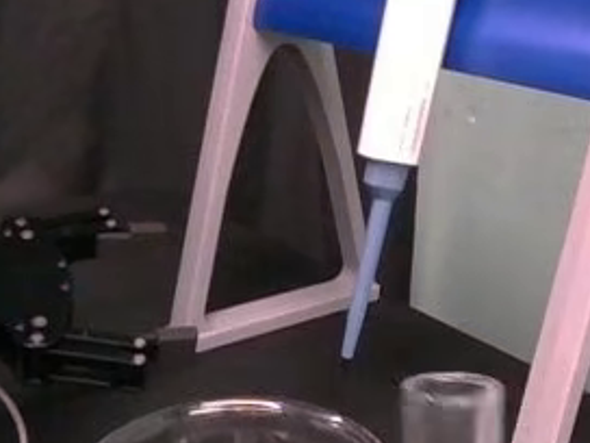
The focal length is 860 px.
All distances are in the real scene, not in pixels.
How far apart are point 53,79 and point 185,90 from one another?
128 millimetres

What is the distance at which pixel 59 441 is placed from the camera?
471mm

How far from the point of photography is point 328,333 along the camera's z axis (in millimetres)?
604

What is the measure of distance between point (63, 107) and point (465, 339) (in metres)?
0.46

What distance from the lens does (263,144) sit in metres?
0.95

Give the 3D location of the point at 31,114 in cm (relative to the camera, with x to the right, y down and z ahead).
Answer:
(-24.3, -9.8, 83.4)

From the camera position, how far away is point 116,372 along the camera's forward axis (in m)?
0.38

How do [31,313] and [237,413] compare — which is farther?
[31,313]

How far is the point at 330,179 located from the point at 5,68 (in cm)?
35.4

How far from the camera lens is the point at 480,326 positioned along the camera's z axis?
3.296 feet

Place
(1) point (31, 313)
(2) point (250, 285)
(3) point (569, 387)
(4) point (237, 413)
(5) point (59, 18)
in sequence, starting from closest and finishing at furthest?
1. (4) point (237, 413)
2. (3) point (569, 387)
3. (1) point (31, 313)
4. (2) point (250, 285)
5. (5) point (59, 18)

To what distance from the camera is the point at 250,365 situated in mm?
558

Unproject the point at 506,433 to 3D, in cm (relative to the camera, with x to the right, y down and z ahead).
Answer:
(12.4, 12.4, 48.5)

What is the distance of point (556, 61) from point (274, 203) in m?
0.65

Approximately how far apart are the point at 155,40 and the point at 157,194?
0.15 meters

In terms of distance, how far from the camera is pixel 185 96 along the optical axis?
89.5 centimetres

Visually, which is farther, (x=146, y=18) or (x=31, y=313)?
(x=146, y=18)

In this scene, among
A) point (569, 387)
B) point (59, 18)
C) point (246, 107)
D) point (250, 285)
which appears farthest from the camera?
point (59, 18)

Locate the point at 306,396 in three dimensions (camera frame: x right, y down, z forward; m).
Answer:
(0.008, 0.108, 0.525)

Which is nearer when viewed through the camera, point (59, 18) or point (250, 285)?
point (250, 285)

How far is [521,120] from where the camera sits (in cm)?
89.0

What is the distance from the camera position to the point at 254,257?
72.8cm

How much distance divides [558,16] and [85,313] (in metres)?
0.41
